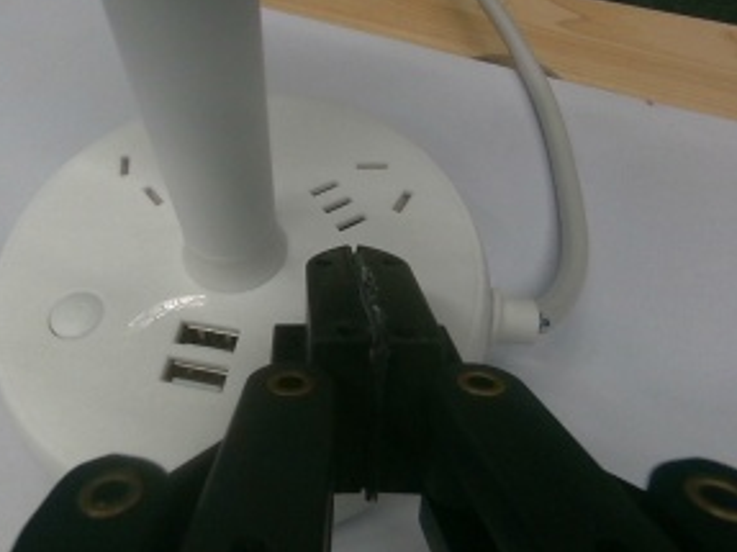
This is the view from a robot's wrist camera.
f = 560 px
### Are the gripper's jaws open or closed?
Closed

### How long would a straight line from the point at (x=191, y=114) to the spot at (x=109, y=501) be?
approx. 0.058 meters

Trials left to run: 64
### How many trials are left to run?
64 trials

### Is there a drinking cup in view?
No, there is no drinking cup in view.

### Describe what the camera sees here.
A round white base with a thick post, USB ports, socket slots and a round button sits on a white surface, with a pale cable coming out of its side. A black gripper reaches in from the bottom of the view. A strip of light wood runs along the top.

